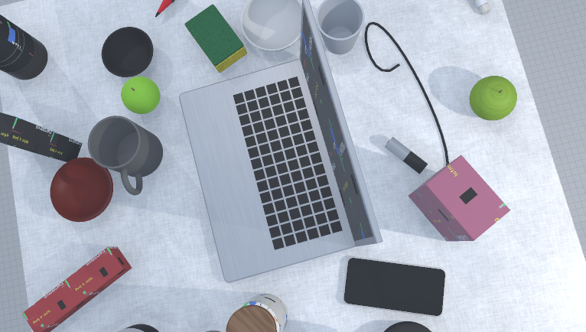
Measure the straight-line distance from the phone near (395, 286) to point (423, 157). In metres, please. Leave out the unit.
0.208
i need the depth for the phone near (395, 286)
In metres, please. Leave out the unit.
0.769
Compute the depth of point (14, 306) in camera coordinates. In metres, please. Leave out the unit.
1.505
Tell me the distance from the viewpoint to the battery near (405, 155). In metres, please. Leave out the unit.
0.787
